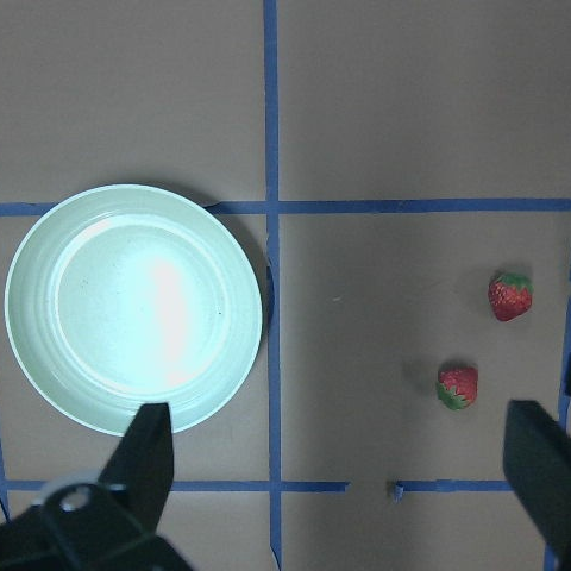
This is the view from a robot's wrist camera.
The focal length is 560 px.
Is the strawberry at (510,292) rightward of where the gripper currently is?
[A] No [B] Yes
B
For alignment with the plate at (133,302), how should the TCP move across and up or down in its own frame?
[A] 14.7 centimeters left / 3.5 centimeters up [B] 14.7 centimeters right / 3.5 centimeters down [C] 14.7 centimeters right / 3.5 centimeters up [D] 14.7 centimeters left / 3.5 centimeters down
D
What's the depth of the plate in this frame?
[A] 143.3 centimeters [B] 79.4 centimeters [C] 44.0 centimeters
C
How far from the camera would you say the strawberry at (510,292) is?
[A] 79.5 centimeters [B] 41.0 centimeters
B
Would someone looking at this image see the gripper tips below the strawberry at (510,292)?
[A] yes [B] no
A
